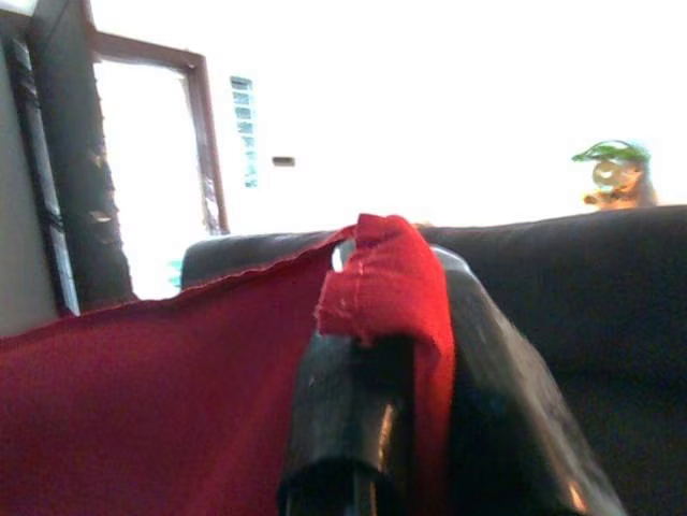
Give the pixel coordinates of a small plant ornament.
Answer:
(613, 172)

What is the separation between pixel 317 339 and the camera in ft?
0.205

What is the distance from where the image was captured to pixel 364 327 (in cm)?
5.8

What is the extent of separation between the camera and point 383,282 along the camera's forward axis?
0.061 meters

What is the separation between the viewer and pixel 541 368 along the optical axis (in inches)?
2.37

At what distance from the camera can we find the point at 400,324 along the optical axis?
5.7cm

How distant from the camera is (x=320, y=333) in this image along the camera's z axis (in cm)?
6.2

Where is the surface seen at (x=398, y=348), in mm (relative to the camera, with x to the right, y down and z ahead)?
(7, 13, 57)

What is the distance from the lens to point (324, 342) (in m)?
0.061

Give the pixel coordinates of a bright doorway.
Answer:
[145, 172]

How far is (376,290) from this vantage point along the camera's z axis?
60 millimetres
